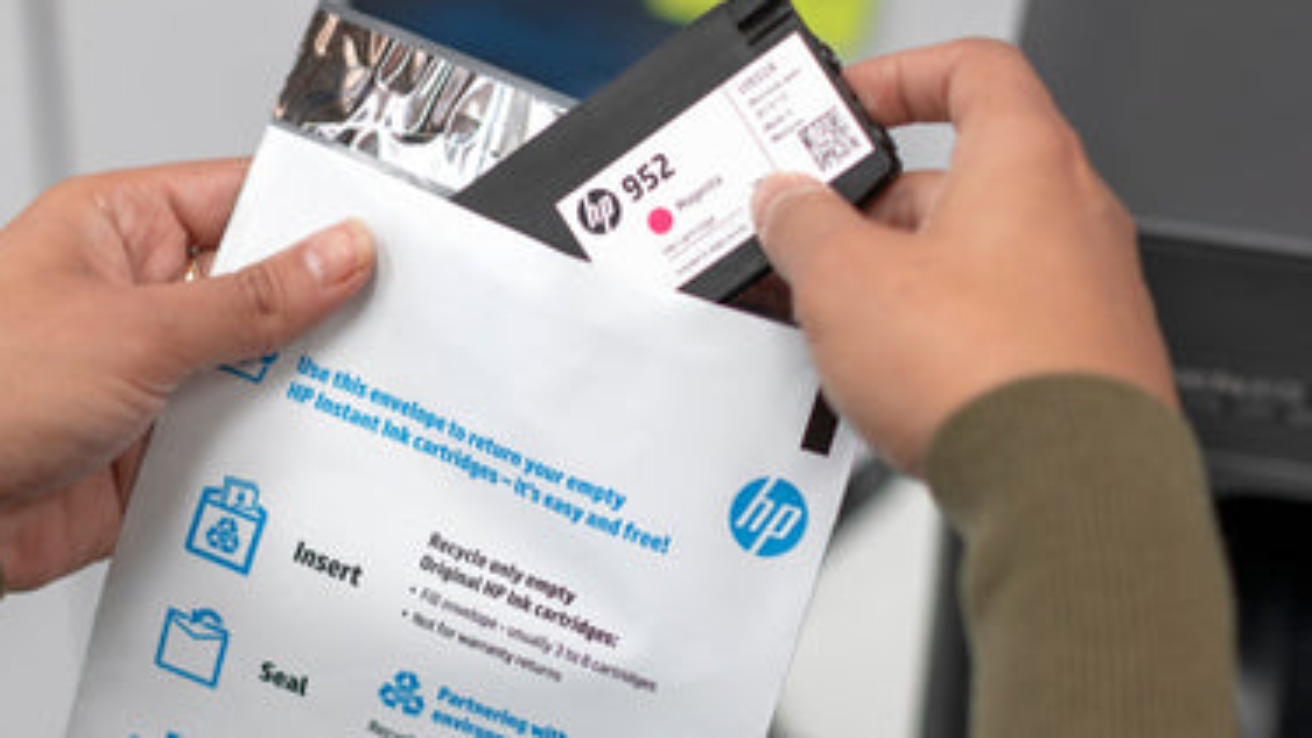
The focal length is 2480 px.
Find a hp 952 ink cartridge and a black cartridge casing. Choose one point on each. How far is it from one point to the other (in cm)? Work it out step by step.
Hp 952 ink cartridge: pixel (690, 148), depth ≈ 63.0 cm
Black cartridge casing: pixel (656, 110), depth ≈ 63.2 cm
Gap in the image plane ≈ 1.3 cm
Depth gap = 63.2 - 63.0 = 0.2 cm
Distance = √(gap in the image plane² + depth gap²) = √(1.3² + 0.2²) = 1.3 cm
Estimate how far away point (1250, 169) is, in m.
0.628
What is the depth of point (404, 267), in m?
0.634
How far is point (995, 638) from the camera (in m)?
0.550
